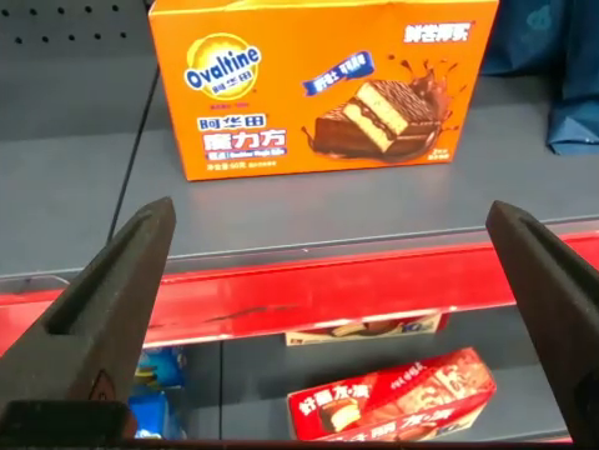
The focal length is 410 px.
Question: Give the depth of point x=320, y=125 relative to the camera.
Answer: 0.250 metres

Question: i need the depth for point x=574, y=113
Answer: 0.292 metres

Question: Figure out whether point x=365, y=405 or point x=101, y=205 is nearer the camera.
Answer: point x=101, y=205

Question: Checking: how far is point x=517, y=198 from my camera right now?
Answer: 0.253 metres

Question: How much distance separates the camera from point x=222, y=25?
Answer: 0.208 metres

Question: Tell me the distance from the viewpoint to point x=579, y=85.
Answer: 0.294 metres

